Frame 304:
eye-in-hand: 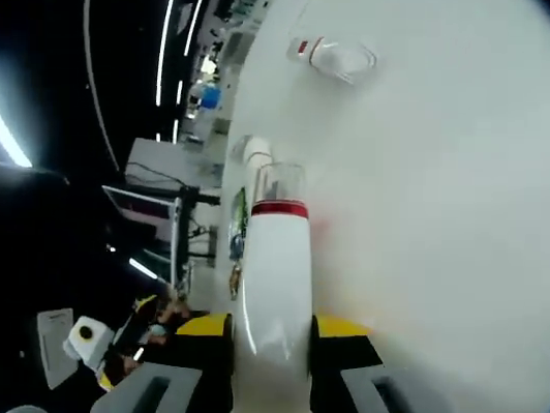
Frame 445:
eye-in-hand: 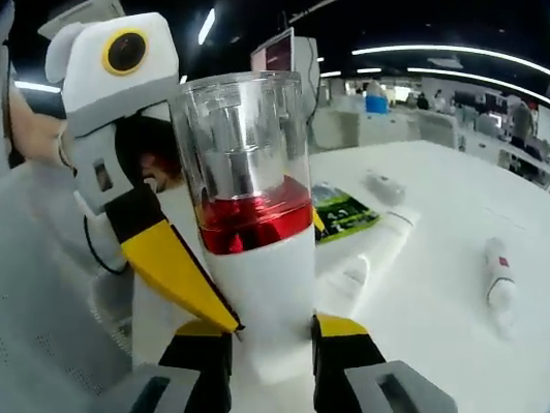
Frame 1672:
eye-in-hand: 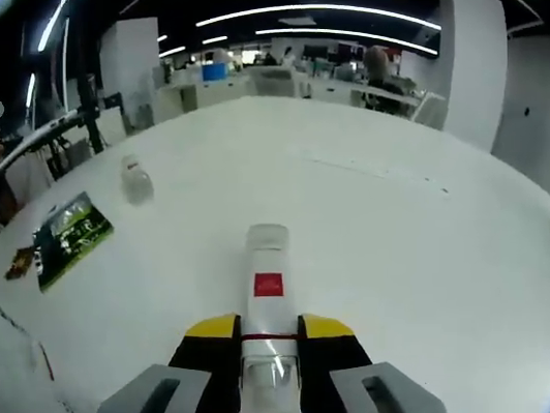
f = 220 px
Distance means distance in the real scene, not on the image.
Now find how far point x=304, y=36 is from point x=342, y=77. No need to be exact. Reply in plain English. Straight-line distance, point x=342, y=77 to point x=304, y=36: 183 centimetres.
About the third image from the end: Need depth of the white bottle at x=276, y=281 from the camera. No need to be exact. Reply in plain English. From where the picture was taken, the white bottle at x=276, y=281 is about 10 centimetres away.
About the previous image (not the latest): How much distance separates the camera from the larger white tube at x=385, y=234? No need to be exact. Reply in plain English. The distance between the lens and the larger white tube at x=385, y=234 is 22 centimetres.
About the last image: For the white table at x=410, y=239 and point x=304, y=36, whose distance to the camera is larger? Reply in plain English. Of the white table at x=410, y=239 and point x=304, y=36, the more remote from the camera is point x=304, y=36.
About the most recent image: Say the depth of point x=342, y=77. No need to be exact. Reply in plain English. The camera depth at point x=342, y=77 is 325 centimetres.
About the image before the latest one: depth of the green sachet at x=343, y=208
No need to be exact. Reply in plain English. The green sachet at x=343, y=208 sits 32 centimetres from the camera.
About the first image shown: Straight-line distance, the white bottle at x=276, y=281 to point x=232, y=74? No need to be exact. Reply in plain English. Between the white bottle at x=276, y=281 and point x=232, y=74, the distance is 252 centimetres.
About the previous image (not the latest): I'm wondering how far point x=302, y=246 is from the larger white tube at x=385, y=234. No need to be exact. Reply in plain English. Measured point to point, the larger white tube at x=385, y=234 and point x=302, y=246 are 19 centimetres apart.
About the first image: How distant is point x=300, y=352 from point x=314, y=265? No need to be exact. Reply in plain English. In the real scene, point x=314, y=265 and point x=300, y=352 are separated by 7 centimetres, point to point.
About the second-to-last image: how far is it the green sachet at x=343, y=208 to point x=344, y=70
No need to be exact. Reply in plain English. From the green sachet at x=343, y=208 to point x=344, y=70 it is 535 centimetres.
